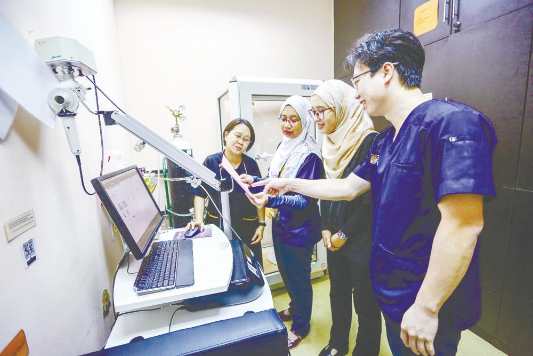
**Question:** What's the camera's distance to the woman wearing glasses at 294,213 (metres)?
**Answer:** 1.78m.

**Question:** narrower than 0.2m, the woman wearing glasses at 294,213? (yes/no)
**Answer:** No.

**Question:** Tell me the distance from the viewpoint to the navy trousers at 297,282. (in metres)
**Answer:** 1.85m.

**Question:** Give me the longest visible dimension of the woman wearing glasses at 294,213. (in metres)
**Answer:** 1.63m.

**Question:** Give the depth of the computer monitor relative to the camera. (in metres)
**Answer:** 1.26m.

